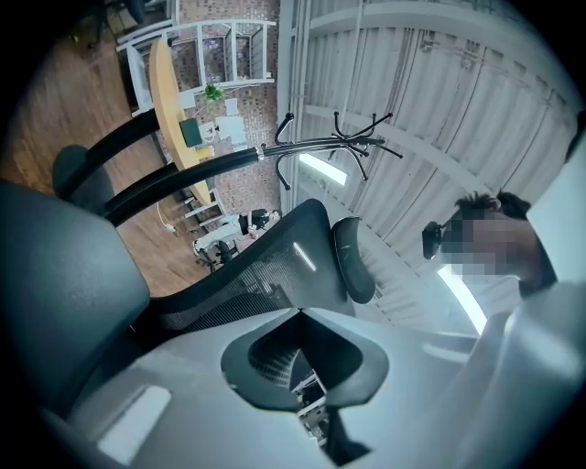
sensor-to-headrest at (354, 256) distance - 484 mm.
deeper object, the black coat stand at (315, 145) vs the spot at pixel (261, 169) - The spot at pixel (261, 169).
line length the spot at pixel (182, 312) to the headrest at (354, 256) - 512 mm.
